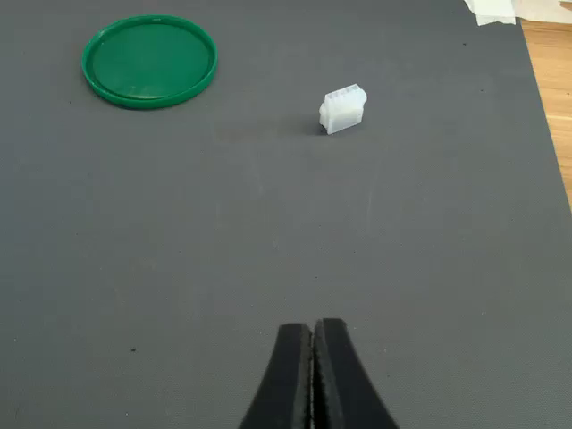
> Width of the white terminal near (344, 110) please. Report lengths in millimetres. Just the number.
31
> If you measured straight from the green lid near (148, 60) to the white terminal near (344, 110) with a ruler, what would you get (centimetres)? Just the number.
13.8
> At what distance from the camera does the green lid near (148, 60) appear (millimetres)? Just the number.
366
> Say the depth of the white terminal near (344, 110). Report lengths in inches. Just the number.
13.1
